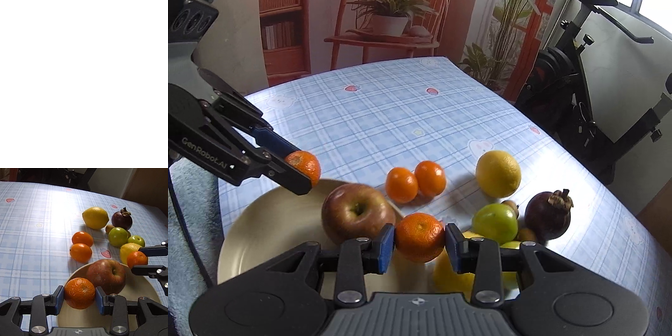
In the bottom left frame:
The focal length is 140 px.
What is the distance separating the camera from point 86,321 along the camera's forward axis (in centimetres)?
18.8

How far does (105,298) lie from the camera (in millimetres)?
110

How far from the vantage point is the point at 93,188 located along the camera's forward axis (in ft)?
4.284

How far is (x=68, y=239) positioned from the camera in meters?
0.295

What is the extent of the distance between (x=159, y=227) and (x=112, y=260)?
39.8 cm

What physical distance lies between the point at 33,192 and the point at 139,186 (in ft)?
1.741

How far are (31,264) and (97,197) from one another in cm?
37.3

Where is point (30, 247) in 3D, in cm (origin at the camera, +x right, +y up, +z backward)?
(-10.3, 0.9, -25.4)

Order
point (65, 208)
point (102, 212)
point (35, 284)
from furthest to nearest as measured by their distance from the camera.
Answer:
point (65, 208), point (102, 212), point (35, 284)

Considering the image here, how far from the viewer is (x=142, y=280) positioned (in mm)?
247

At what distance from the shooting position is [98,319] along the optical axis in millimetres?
195

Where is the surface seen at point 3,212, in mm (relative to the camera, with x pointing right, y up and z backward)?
(-204, 102, -297)

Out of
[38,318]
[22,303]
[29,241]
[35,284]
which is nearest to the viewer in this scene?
[38,318]

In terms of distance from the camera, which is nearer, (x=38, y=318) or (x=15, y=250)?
(x=38, y=318)

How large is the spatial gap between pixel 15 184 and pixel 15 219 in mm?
223

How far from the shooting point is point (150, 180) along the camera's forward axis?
0.583 meters

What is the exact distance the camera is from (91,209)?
31.6cm

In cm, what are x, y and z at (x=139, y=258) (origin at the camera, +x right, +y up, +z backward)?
(8.7, -0.9, -20.5)

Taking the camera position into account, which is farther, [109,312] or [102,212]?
[102,212]

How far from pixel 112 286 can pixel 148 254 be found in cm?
9.0

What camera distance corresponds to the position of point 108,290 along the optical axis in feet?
0.603

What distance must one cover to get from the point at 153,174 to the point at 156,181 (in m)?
0.041

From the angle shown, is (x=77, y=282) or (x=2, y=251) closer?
(x=77, y=282)
